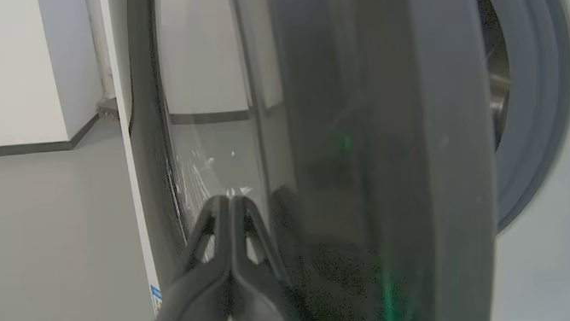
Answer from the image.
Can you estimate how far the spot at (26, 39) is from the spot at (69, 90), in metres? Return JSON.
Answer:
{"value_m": 0.25}
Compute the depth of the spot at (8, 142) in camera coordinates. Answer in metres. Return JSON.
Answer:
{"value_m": 1.48}
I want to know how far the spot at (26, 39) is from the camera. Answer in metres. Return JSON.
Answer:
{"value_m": 1.36}
